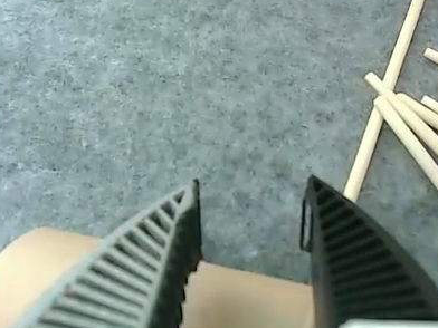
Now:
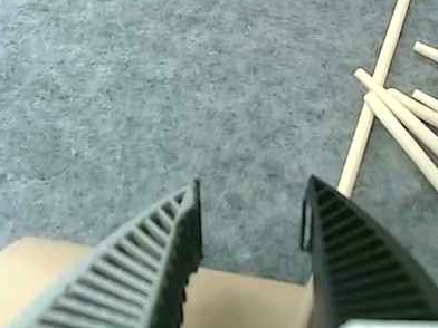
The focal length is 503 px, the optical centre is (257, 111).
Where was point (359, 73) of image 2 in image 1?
[369, 76]
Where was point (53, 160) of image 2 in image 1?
[64, 150]
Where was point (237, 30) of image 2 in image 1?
[249, 29]
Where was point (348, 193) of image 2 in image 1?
[354, 195]
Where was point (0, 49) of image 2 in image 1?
[14, 39]
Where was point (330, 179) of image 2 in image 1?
[336, 180]
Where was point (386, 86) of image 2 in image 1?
[395, 91]
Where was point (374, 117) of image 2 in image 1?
[383, 121]
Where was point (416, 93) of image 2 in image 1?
[425, 98]
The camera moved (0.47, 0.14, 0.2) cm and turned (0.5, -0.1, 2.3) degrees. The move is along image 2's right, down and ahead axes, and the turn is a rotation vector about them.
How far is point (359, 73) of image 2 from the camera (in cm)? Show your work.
In image 1: (369, 76)
Lens distortion: small
Without the rotation = (369, 76) rotated by (-0.5, 0.1, -2.3) degrees = (368, 76)
Parallax in x = 368 - 359 = 9 px, too small to triangulate
Depth by eye ≈ 22.1 cm
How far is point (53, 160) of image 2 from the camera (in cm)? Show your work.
In image 1: (64, 150)
Lens distortion: small
Without the rotation = (64, 150) rotated by (-0.5, 0.1, -2.3) degrees = (67, 162)
Parallax in x = 67 - 53 = 14 px
Pixels from centre = 67 - 257 = -190 px
Depth = (focal length · move right - pixels from centre · move ahead) / parallax = (503 · 0.47 - (-190) · 0.2) / 14 = (236.41 - (-38)) / 14 = 274.41 / 14 = 19.6 cm
